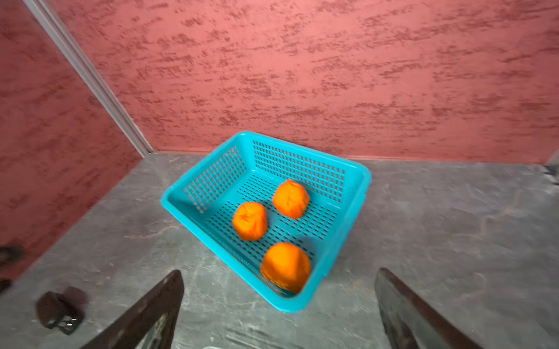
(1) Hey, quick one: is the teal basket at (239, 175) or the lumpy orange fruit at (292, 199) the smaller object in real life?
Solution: the lumpy orange fruit
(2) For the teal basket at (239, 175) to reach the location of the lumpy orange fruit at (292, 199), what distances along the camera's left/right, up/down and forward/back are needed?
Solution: right 13.4 centimetres, down 4.4 centimetres and back 14.5 centimetres
